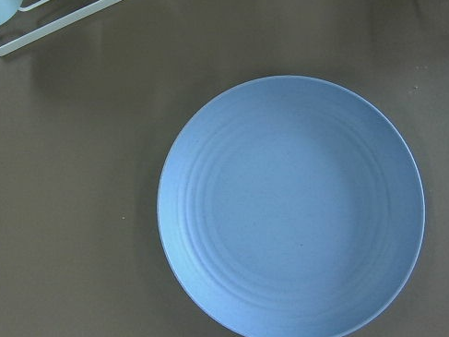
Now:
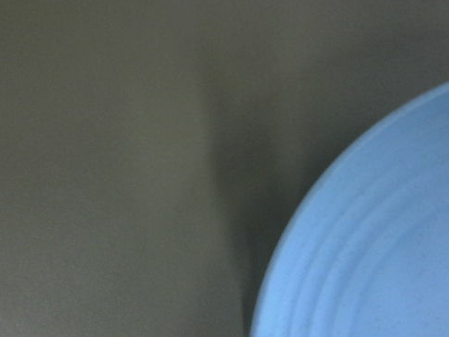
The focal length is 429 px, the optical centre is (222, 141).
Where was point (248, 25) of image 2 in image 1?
[211, 50]
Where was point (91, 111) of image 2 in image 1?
[146, 78]
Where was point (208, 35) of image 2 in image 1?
[195, 52]
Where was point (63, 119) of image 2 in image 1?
[134, 80]
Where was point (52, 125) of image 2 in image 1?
[129, 82]
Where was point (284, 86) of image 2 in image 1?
[223, 74]
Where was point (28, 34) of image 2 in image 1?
[125, 47]
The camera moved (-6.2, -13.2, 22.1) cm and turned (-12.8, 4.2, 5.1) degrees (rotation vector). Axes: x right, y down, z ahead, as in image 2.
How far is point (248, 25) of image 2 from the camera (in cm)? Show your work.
Same point in image 1: (211, 50)
Lens distortion: small
Without the rotation = (211, 50) rotated by (12.8, -4.2, -5.1) degrees = (164, -55)
Parallax in x = 164 − 248 = -84 px
Pixels from centre = 164 − 222 = -58 px
Depth = (focal length × move right − pixels from centre × move ahead) ÷ parallax = (429 × (-6.2) − (-58) × 22.1) ÷ (-84) = (-2659.8 − (-1281.8)) ÷ (-84) = -1378 ÷ (-84) = 16.4 cm
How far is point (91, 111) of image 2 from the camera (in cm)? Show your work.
Same point in image 1: (146, 78)
Lens distortion: small
Without the rotation = (146, 78) rotated by (12.8, -4.2, -5.1) degrees = (97, -18)
Parallax in y = -18 − 111 = -129 px
Pixels from centre = -18 − 141 = -159 px
Depth = (focal length × move down − pixels from centre × move ahead) ÷ parallax = (429 × (-13.2) − (-159) × 22.1) ÷ (-129) = (-5662.8 − (-3513.9)) ÷ (-129) = -2148.9 ÷ (-129) = 16.7 cm
